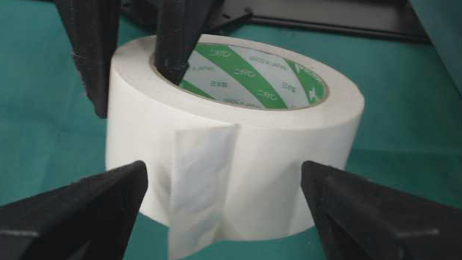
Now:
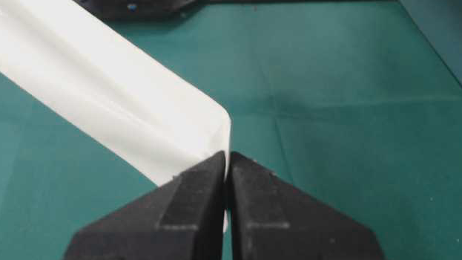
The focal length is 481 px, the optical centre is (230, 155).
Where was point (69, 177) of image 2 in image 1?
hidden
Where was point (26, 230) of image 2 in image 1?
hidden
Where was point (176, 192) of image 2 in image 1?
on the gripper
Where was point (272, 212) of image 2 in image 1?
on the gripper
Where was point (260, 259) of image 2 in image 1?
on the gripper
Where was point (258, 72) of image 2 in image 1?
hidden
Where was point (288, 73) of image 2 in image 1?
hidden
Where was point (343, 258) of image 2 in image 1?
on the gripper
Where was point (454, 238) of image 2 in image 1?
out of view
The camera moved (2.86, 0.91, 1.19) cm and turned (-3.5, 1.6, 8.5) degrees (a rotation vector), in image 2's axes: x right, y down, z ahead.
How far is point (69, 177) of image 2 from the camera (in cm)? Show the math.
In image 1: hidden, so can't triangulate
Estimated depth ≈ 30.5 cm
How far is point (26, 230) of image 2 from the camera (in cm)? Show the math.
In image 1: hidden, so can't triangulate
Estimated depth ≈ 27.9 cm
